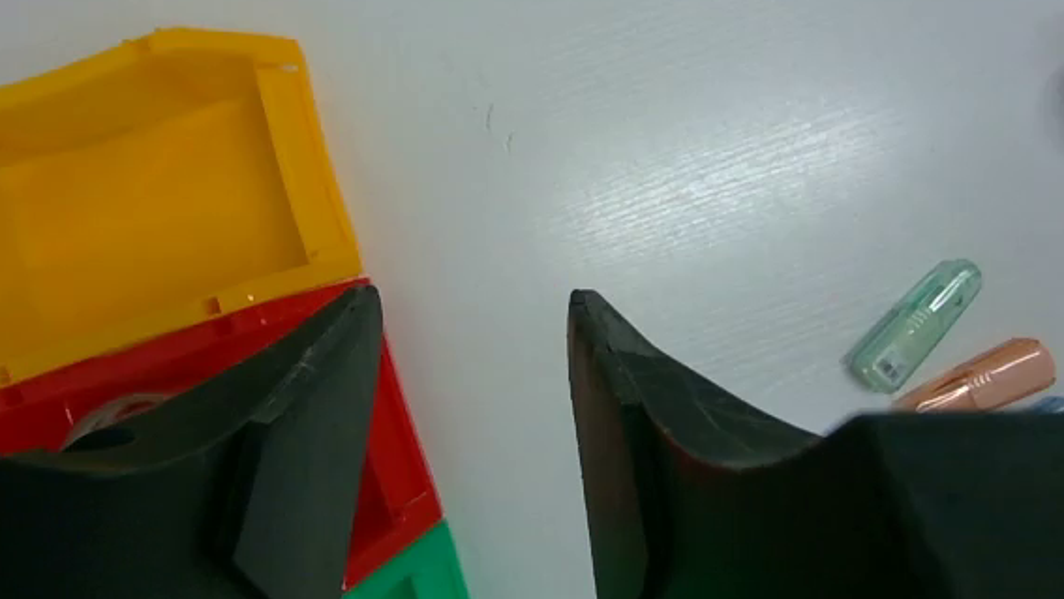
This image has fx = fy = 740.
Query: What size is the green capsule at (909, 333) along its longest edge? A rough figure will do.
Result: 0.09 m
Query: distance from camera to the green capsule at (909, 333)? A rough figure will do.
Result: 0.37 m
